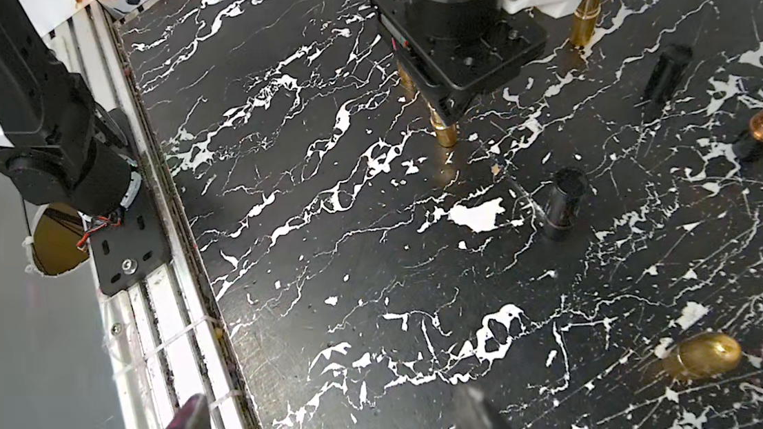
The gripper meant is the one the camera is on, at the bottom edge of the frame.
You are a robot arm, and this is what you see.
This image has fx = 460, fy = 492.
- tool tip to the glittery gold cylindrical cap at (708, 356): 243mm.
